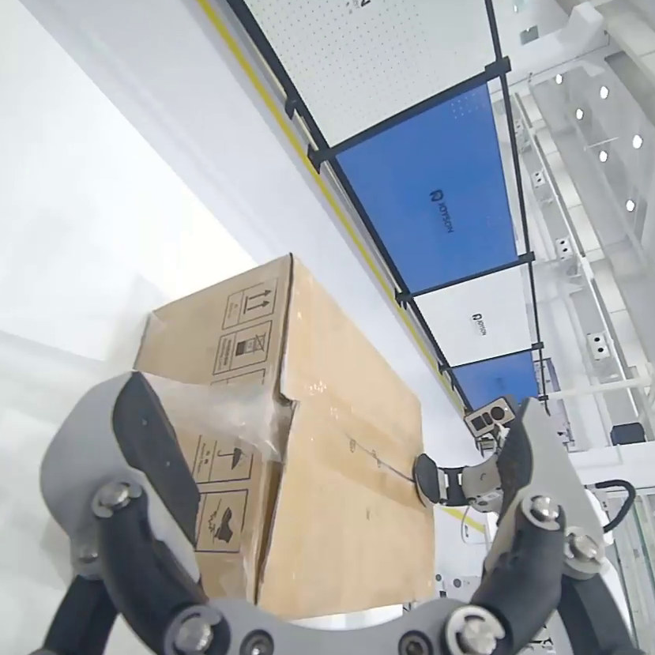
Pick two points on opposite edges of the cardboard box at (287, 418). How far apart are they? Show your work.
Actual span: about 25.8 cm
Endpoints: (243, 274), (347, 610)
Apparent span = sqrt((347 - 243)^2 + (610 - 274)^2) = 352 px
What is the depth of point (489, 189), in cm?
261.7
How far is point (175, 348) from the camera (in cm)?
30.7
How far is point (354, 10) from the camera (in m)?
1.765
